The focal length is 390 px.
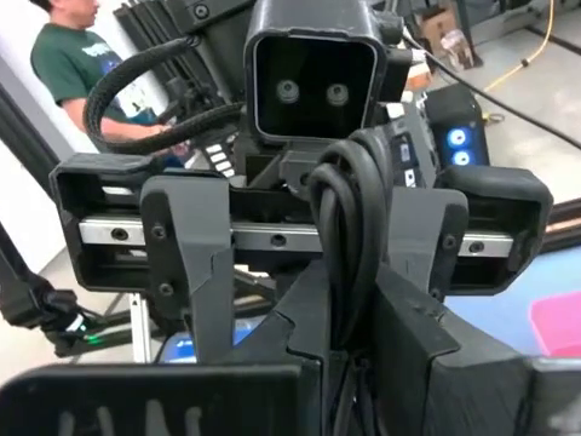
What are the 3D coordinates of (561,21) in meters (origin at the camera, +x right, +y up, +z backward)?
(2.823, 2.054, -3.867)

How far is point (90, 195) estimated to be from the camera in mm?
168

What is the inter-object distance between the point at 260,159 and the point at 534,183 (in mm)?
113

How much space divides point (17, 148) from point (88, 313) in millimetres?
392

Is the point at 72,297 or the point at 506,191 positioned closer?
the point at 506,191

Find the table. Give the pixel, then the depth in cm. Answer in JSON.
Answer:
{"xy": [504, 317], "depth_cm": 45.2}

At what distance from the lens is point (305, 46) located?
0.471ft

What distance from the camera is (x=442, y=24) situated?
3.853 m

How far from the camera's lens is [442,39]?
3.828m

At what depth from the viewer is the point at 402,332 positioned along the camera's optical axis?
72 mm

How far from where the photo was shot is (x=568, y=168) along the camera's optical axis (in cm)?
194.5

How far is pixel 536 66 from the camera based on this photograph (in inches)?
128.47

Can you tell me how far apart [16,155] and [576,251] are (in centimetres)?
74.4

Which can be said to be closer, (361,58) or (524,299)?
(361,58)

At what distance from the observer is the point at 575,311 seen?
0.368m

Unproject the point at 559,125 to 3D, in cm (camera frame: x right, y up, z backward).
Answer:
(169.5, 58.3, -234.4)

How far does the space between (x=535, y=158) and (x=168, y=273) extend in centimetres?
248.5

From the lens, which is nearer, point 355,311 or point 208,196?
point 355,311
